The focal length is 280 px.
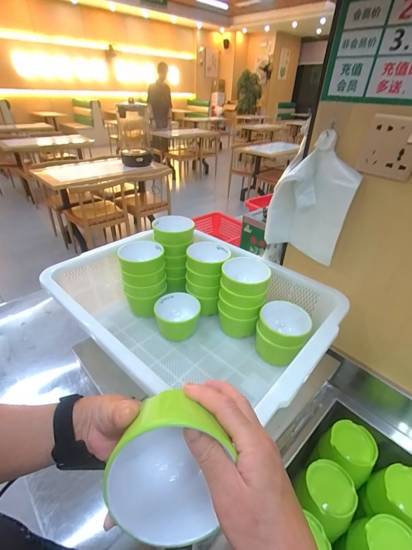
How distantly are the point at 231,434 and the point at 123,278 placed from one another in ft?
1.648

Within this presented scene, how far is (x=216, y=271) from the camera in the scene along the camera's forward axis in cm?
64.8

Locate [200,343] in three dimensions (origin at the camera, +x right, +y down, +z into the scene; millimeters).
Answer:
(-14, 162, 655)

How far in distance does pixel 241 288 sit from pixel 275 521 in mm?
428

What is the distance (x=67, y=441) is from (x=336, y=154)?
0.592 meters

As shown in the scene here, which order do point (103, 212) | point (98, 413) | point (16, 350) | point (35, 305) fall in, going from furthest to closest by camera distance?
1. point (103, 212)
2. point (35, 305)
3. point (16, 350)
4. point (98, 413)

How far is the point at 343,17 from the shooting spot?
436mm

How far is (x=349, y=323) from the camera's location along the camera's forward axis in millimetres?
620

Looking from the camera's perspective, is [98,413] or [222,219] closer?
[98,413]

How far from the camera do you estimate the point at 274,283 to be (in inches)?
26.20

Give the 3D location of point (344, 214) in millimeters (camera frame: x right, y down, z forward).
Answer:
(254, -110, 507)

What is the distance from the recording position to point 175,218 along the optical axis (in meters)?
0.761

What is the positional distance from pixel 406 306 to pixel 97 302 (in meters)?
0.693

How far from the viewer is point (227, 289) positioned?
2.005 ft

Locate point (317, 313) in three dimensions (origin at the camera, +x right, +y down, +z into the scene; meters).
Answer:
(0.242, 0.084, 0.602)

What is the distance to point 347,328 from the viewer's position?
627 millimetres

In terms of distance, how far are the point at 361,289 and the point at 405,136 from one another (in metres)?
0.286

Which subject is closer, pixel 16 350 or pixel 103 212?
pixel 16 350

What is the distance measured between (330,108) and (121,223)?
215.6cm

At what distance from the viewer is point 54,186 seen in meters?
2.179

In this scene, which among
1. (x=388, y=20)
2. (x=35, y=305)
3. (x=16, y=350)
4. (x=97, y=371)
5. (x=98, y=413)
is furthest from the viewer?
(x=35, y=305)

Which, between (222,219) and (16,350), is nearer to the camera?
(16,350)

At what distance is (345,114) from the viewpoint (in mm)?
478
